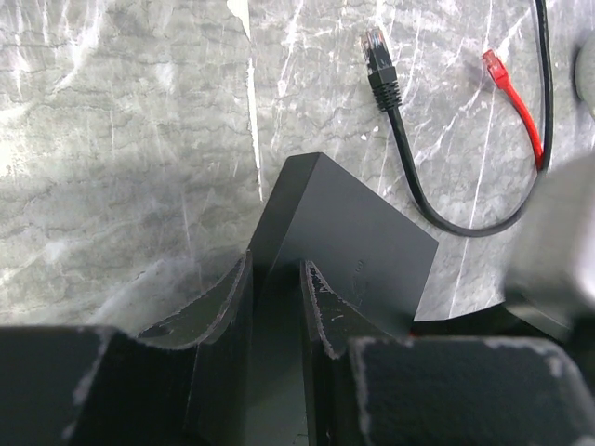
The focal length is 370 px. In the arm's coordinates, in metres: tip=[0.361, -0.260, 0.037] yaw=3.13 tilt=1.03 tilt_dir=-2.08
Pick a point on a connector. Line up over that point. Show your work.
Connector: at (381, 70)
Going straight down, the gripper lands at: (281, 268)
Offset right in the image ~ 0.073 m
Offset up in the image ~ 0.102 m
Image right, in the arm's axes = (cos(yaw), sin(yaw)) = (cos(3.13), sin(3.13)) = (-1.000, 0.012)
Image up, in the arm's axes = (-sin(yaw), cos(yaw)) = (-0.012, -1.000)
Move = offset right * image right + offset up * image up = 0.073 * (-1.000, 0.012) + 0.102 * (-0.012, -1.000) = (-0.074, -0.101) m
Goal = tip + move = (0.361, -0.260) + (-0.074, -0.101) = (0.287, -0.361) m
Distance to move = sqrt((-0.074)**2 + (-0.101)**2) = 0.125 m
Lined up before moving (within 0.02 m)? 0.125 >= 0.02, so no
